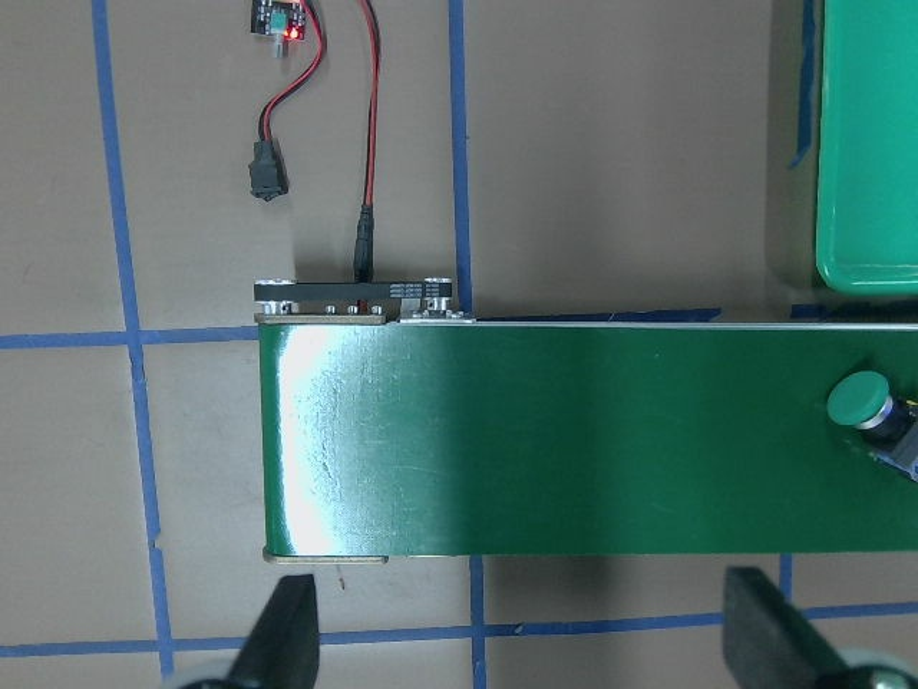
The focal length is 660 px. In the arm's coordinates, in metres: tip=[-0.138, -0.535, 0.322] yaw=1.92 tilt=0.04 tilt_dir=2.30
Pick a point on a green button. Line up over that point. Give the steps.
Green button: pixel (855, 401)
Spot straight below the gripper: (471, 398)
Gap right in the image ≈ 0.240 m
Gap up in the image ≈ -0.007 m
Image right, in the arm's axes = (cos(yaw), sin(yaw)) = (cos(1.92), sin(1.92)) = (-0.342, 0.940)
Image up, in the arm's axes = (-sin(yaw), cos(yaw)) = (-0.940, -0.342)
Move = gap right × image right + gap up × image up = 0.240 × (-0.342, 0.940) + (-0.007) × (-0.940, -0.342) = (-0.075, 0.228) m
New position = tip + move = (-0.138, -0.535) + (-0.075, 0.228) = (-0.213, -0.307) m
Length of the move = √((-0.075)² + 0.228²) = 0.240 m
Lined up to begin with (within 0.02 m)? 0.240 ≥ 0.02, so no
